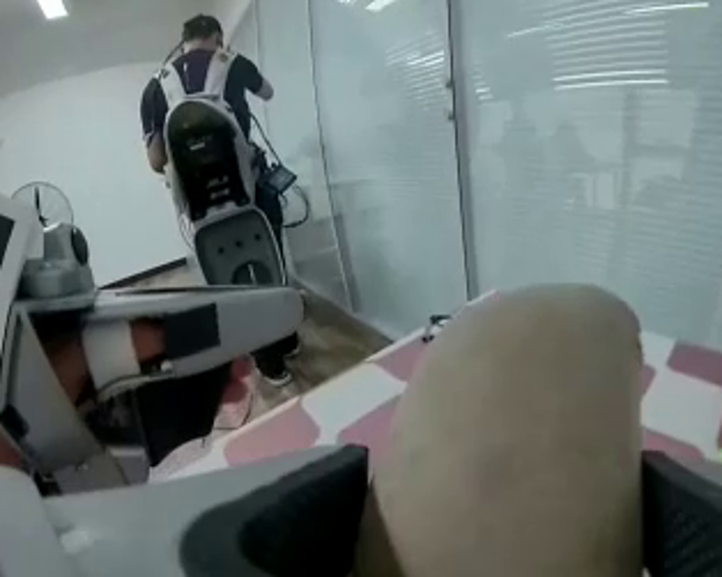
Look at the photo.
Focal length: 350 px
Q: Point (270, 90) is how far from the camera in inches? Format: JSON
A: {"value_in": 63.1}
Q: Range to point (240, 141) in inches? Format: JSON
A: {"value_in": 51.4}
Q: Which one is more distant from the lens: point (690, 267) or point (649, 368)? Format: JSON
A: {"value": "point (690, 267)"}
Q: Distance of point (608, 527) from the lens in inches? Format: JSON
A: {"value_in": 2.0}
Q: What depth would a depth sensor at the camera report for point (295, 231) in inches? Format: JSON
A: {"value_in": 111.6}
